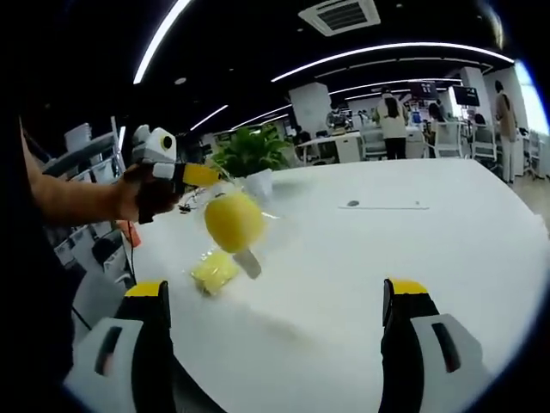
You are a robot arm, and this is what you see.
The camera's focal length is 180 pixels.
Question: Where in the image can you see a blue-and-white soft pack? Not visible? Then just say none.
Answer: none

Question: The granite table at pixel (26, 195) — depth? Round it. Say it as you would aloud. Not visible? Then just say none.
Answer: none

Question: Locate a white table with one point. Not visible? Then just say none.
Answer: (412, 249)

